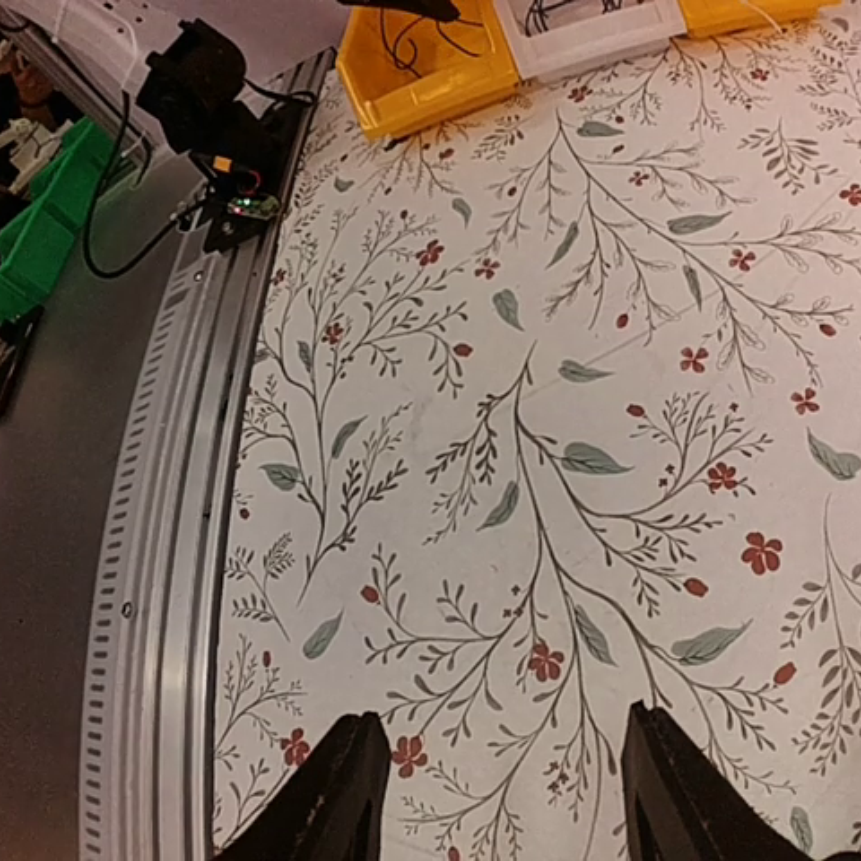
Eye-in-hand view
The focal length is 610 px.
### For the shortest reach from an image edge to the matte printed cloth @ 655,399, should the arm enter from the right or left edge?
right

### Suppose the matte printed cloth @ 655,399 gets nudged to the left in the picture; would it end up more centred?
yes

